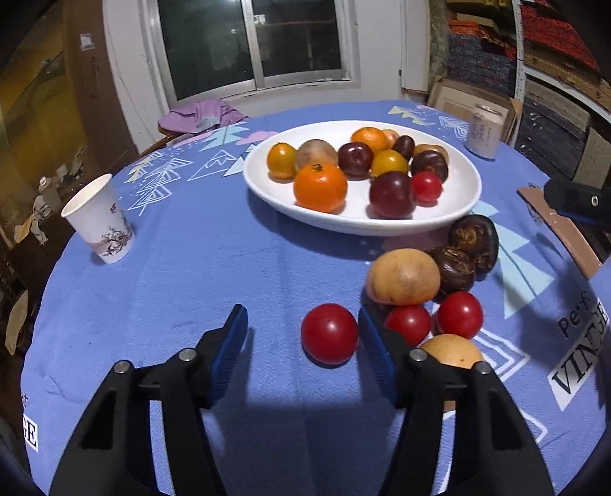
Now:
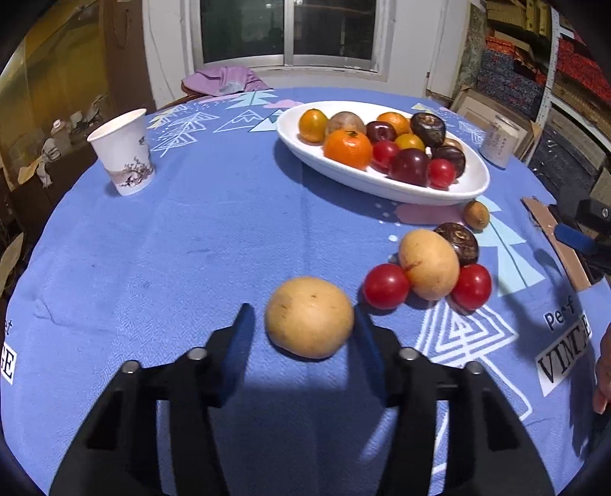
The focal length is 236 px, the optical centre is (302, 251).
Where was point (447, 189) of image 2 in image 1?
[436, 204]
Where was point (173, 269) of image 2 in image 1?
[162, 346]
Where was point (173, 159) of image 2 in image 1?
[151, 217]
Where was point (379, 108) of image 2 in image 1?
[352, 125]
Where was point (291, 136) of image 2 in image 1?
[261, 178]
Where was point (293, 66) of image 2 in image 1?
[265, 89]
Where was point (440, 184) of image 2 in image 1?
[428, 198]
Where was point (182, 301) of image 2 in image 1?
hidden
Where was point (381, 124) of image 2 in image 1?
[354, 146]
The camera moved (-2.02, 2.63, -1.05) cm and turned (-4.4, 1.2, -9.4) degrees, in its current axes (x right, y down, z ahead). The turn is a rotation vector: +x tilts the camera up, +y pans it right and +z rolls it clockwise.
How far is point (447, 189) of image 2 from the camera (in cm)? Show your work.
Same point in image 1: (436, 204)
Lens distortion: too large to triangulate
Estimated depth ≈ 20.7 cm
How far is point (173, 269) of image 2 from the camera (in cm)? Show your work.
Same point in image 1: (162, 346)
Lens distortion: too large to triangulate
Estimated depth ≈ 14.7 cm
